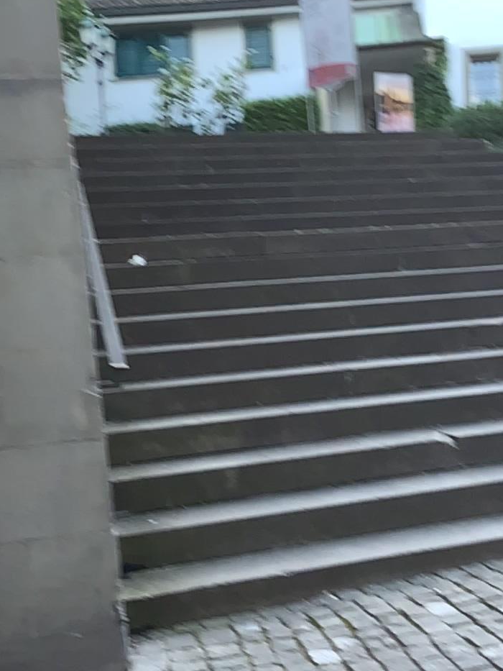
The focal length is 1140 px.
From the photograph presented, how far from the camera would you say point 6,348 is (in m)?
3.60

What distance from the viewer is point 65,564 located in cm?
364

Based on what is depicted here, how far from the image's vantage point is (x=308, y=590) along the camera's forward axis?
432cm

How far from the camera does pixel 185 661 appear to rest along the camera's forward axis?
147 inches

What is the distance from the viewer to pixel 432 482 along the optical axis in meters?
4.98

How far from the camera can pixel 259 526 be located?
4670mm

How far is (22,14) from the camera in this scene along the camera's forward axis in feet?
11.8

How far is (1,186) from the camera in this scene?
3587 mm
